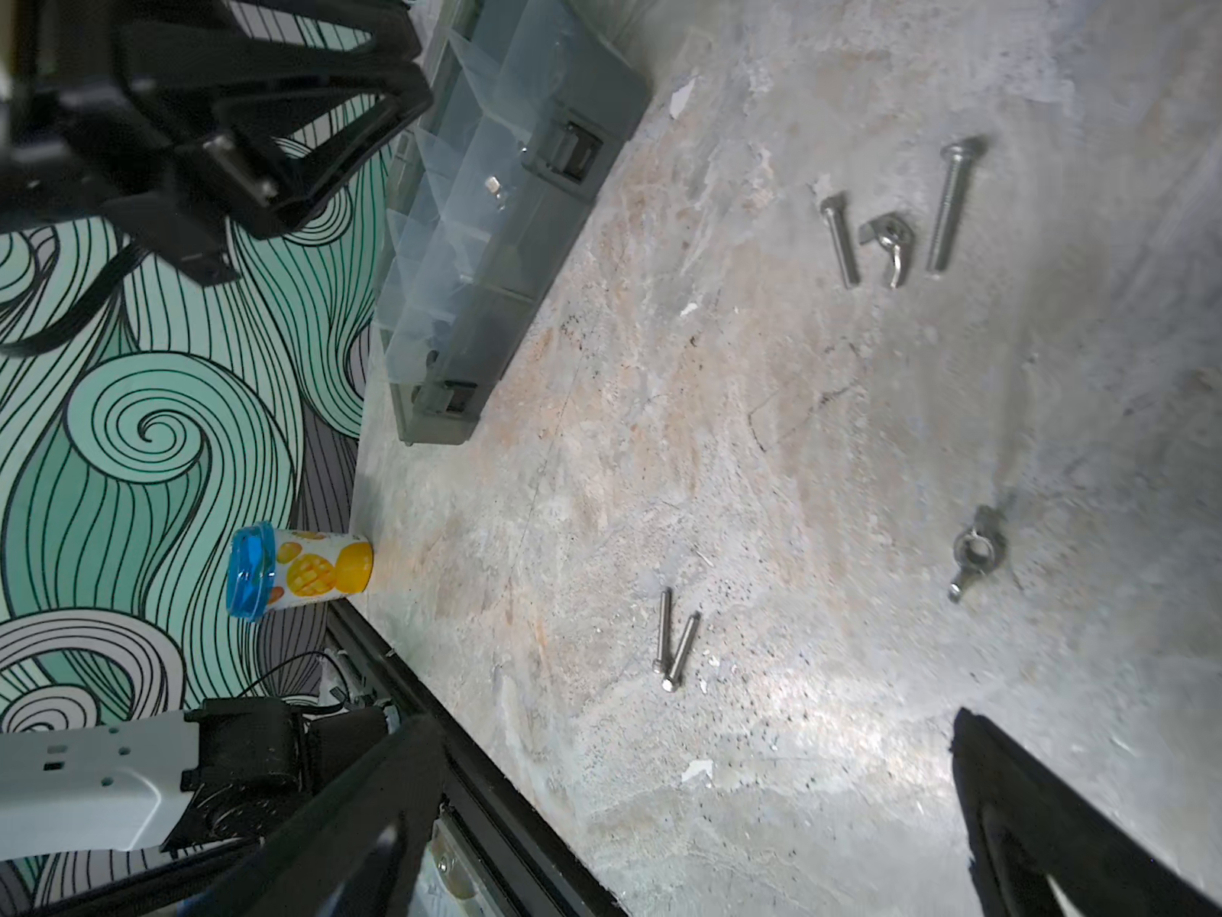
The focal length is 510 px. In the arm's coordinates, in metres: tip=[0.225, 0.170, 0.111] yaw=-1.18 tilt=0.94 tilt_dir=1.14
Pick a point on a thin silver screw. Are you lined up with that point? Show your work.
Thin silver screw: pixel (663, 632)
Going straight down, the gripper lands at: (906, 659)
Error right in the image ≈ -0.114 m
Error up in the image ≈ -0.004 m
Image right, in the arm's axes = (cos(yaw), sin(yaw)) = (cos(-1.18), sin(-1.18)) = (0.381, -0.925)
Image up, in the arm's axes = (-sin(yaw), cos(yaw)) = (0.925, 0.381)
Move = error right × image right + error up × image up = -0.114 × (0.381, -0.925) + (-0.004) × (0.925, 0.381) = (-0.047, 0.104) m
Goal = tip + move = (0.225, 0.170) + (-0.047, 0.104) = (0.178, 0.274) m
Distance to move = √((-0.047)² + 0.104²) = 0.114 m
Lined up (within 0.02 m)? 0.114 ≥ 0.02, so no
